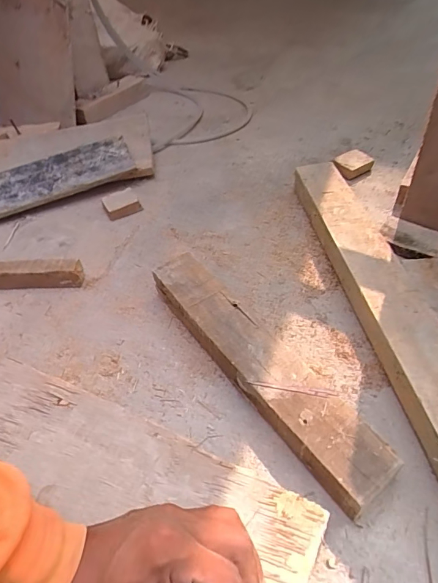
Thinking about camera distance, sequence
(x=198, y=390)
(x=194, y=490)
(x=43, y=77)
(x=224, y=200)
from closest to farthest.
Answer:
(x=194, y=490) < (x=198, y=390) < (x=224, y=200) < (x=43, y=77)

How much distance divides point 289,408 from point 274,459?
1.99 inches

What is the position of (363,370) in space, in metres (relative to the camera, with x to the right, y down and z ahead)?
(0.146, 0.079, 0.413)

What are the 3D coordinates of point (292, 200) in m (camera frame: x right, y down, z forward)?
(0.111, -0.139, 0.621)

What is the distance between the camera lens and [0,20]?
0.825 meters

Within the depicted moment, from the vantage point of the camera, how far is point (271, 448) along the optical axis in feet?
1.209

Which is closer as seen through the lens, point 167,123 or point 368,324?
point 368,324

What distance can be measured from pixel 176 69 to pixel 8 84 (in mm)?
438

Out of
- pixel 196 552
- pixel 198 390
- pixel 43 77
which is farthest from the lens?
pixel 43 77

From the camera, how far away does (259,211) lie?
0.603 metres

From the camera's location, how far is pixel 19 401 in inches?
15.06

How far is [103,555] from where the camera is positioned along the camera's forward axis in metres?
0.243

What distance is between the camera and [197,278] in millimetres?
461

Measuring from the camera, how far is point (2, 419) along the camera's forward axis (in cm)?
37.0

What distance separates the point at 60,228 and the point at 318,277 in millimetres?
389

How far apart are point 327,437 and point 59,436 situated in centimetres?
23.0

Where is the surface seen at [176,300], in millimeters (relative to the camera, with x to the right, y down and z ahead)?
(-46, 10, 446)

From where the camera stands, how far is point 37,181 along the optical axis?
657 millimetres

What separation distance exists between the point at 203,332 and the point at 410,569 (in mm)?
257

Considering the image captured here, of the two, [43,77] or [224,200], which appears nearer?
[224,200]

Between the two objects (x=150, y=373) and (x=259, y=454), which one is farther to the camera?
(x=150, y=373)

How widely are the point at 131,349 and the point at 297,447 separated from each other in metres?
0.208

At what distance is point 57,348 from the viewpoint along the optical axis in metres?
0.461
